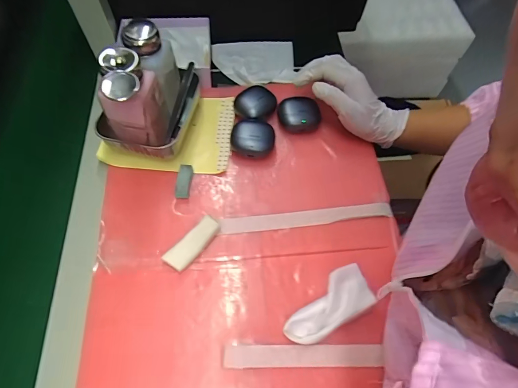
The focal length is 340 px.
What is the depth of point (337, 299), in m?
0.34
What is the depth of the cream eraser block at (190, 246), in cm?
37.5
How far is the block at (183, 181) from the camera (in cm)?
40.3
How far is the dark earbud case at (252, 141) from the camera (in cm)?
43.4
